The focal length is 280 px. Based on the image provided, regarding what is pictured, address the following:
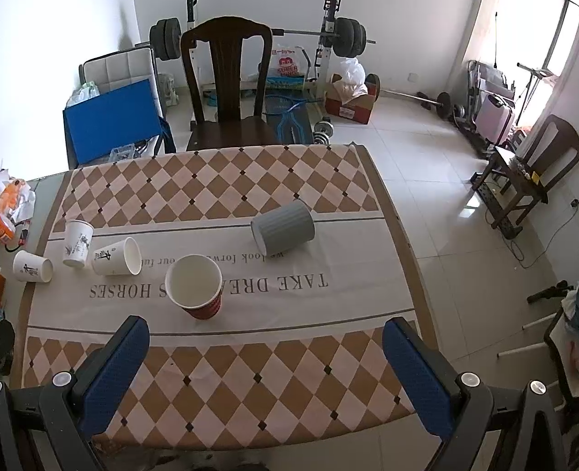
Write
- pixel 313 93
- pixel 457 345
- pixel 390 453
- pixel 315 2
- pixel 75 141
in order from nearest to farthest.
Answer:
1. pixel 390 453
2. pixel 75 141
3. pixel 457 345
4. pixel 315 2
5. pixel 313 93

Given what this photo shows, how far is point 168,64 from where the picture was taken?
75.02 inches

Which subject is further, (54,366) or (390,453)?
(390,453)

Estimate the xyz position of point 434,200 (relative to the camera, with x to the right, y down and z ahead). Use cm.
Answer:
(99.0, -23.4, 173.8)

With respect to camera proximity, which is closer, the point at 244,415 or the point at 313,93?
the point at 244,415

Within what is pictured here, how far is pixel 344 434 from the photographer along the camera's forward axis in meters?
0.390

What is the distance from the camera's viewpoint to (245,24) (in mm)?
999

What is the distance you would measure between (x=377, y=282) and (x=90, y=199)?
28.53 inches

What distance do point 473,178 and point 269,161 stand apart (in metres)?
2.006

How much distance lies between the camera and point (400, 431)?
923mm

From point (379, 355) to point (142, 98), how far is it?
52.69 inches

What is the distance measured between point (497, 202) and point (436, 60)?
152.9cm

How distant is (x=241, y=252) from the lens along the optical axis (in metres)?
0.561

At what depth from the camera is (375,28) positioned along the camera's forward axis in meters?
1.883

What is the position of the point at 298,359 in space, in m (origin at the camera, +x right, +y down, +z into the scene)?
(0.018, 0.214, 0.457)

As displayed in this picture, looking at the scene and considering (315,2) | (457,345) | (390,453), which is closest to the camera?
(390,453)

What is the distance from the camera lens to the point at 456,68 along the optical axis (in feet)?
7.113

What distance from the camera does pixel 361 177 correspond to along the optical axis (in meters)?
0.720

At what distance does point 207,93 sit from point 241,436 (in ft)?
7.784

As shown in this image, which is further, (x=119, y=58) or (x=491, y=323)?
(x=491, y=323)

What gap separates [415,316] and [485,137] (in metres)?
2.579

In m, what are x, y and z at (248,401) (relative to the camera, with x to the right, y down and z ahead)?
(-0.063, 0.275, 0.406)

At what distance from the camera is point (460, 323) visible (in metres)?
1.255
